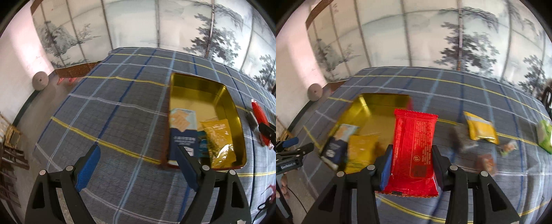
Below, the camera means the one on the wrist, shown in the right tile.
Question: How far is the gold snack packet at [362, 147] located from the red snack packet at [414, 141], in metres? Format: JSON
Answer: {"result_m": 0.12}

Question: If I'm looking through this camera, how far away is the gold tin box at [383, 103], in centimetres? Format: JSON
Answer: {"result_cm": 32}

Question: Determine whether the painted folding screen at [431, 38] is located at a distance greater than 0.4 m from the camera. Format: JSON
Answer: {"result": true}

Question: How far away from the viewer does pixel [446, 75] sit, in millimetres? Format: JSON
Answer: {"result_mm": 438}

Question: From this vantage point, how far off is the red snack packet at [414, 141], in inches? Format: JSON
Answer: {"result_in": 4}

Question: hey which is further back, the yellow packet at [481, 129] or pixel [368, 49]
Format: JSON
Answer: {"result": "pixel [368, 49]"}

